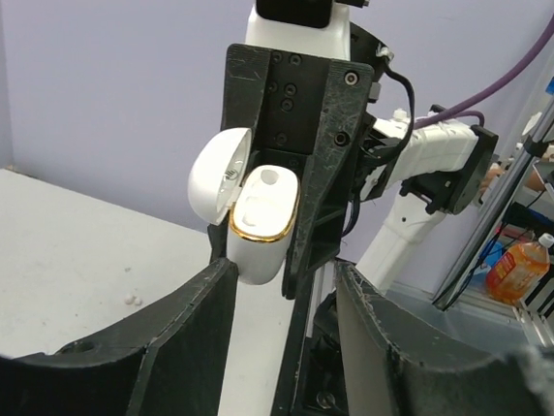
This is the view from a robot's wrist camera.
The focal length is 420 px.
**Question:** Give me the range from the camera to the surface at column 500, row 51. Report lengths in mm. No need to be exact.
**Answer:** 717 millimetres

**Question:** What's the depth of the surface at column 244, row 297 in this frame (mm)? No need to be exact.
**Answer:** 803 millimetres

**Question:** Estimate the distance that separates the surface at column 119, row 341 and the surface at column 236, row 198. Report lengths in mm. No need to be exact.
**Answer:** 93 millimetres

